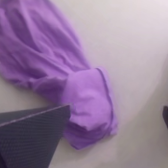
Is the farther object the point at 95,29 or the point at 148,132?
the point at 95,29

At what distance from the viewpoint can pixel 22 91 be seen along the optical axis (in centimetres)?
37.3

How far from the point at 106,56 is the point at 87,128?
0.157 metres

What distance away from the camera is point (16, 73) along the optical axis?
1.179 ft

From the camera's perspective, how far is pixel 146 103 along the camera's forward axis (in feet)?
0.967

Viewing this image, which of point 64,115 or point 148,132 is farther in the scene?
point 148,132

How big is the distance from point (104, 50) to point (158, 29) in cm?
13.3

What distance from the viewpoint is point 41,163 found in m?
0.076

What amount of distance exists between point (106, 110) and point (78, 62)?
0.118m

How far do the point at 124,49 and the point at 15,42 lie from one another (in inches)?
10.85

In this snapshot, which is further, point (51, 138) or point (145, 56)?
point (145, 56)

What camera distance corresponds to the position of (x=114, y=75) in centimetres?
31.4

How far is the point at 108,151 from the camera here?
31.2 cm

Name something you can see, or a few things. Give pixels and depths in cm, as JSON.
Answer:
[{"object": "t-shirt", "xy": [34, 44], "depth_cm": 33.3}]

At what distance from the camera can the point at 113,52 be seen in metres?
0.316

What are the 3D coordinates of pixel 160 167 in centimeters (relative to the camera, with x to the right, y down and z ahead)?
(16.3, 20.2, 28.0)

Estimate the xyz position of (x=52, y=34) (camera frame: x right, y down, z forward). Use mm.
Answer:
(-76, -112, 331)

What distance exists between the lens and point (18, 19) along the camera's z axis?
0.356 meters
